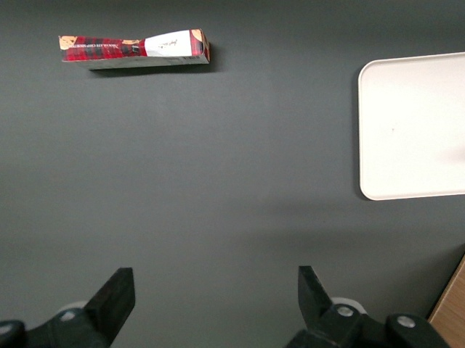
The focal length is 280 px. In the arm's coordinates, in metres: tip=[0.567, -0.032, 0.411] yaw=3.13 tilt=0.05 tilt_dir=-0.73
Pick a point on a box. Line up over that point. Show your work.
Box: at (134, 49)
Spot straight below the gripper: (235, 177)
Offset right in the image ~ -0.156 m
Offset up in the image ~ 0.220 m
Image right, in the arm's axes = (cos(yaw), sin(yaw)) = (cos(3.13), sin(3.13)) = (-1.000, 0.012)
Image up, in the arm's axes = (-sin(yaw), cos(yaw)) = (-0.012, -1.000)
Move = offset right * image right + offset up * image up = -0.156 * (-1.000, 0.012) + 0.220 * (-0.012, -1.000) = (0.153, -0.222) m
Target = tip + move = (0.567, -0.032) + (0.153, -0.222) = (0.720, -0.254) m
Distance to move = sqrt(0.153**2 + (-0.222)**2) = 0.270 m
Lined up already (within 0.02 m)? 0.270 >= 0.02, so no
